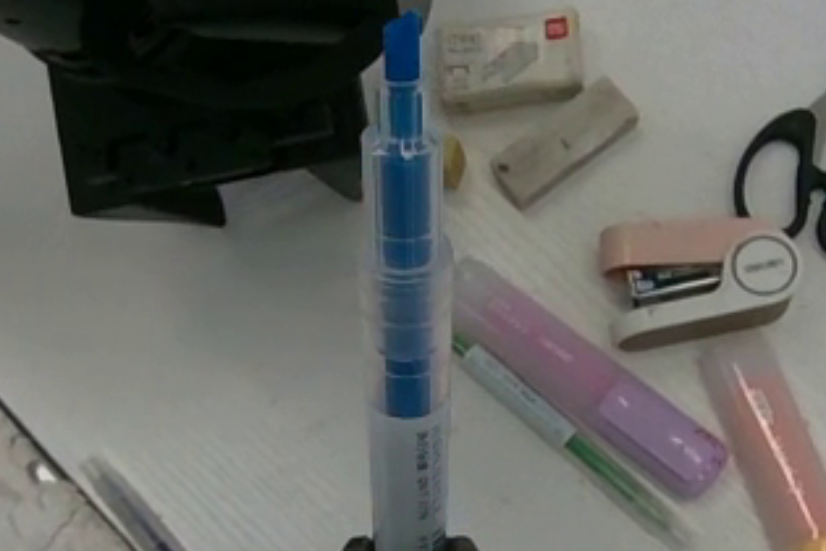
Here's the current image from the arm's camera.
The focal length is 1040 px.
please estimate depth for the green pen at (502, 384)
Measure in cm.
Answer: ~36.8 cm
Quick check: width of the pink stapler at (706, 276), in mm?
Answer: ~39 mm
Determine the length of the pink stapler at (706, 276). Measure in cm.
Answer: ~5.6 cm
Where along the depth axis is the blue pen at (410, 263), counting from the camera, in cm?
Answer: ~10.9 cm
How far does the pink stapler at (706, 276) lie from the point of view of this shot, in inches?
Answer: ~13.6 in
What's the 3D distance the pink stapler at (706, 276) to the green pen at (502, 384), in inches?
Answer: ~3.1 in
